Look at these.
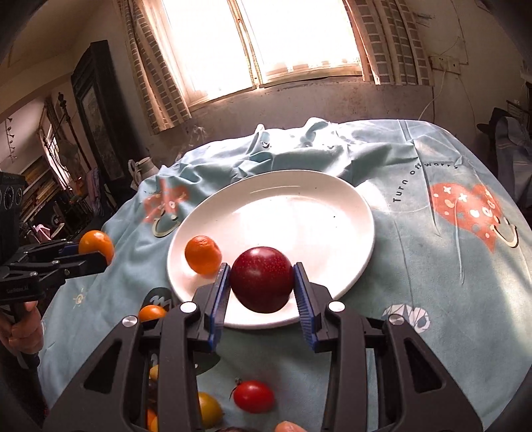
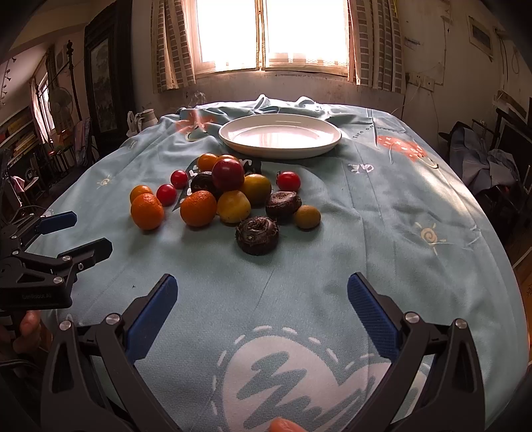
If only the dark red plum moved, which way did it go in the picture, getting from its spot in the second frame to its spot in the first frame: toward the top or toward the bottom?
toward the bottom
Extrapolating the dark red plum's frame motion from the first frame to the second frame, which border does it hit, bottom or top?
top
